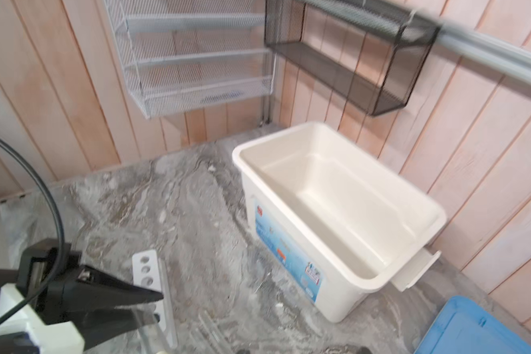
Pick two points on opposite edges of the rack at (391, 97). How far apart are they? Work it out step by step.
Actual size ~ 34.3 cm
Edges: (266, 7), (418, 75)
Size in the image = sqrt((418 - 266)**2 + (75 - 7)**2) = 167 px
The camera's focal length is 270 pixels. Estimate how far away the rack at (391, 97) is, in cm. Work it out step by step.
Distance = focal length * actual size / size in the image = 270 * 34.3 / 167 = 55.5 cm
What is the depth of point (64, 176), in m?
0.647
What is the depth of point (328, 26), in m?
0.639
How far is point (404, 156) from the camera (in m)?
0.610
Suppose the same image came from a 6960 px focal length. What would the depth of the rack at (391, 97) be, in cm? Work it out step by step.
Distance = focal length * actual size / size in the image = 6960 * 34.3 / 167 = 1429.5 cm
